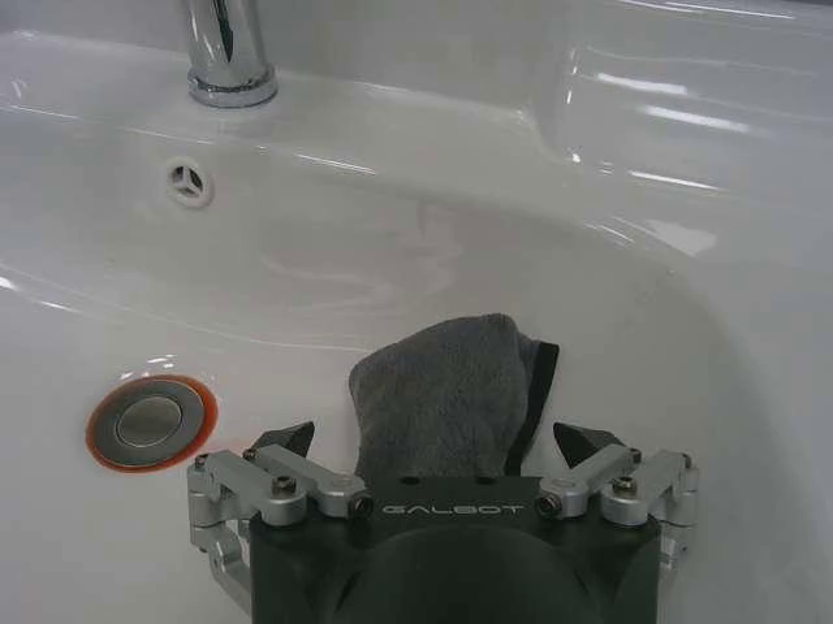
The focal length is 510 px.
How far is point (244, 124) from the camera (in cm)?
28.1
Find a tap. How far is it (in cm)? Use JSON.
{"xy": [229, 77], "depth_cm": 28.3}
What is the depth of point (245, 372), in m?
0.303
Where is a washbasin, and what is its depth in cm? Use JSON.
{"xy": [354, 215], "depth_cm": 27.0}
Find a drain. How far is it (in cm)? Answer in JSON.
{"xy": [151, 421], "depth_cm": 29.0}
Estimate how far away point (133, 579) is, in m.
0.239
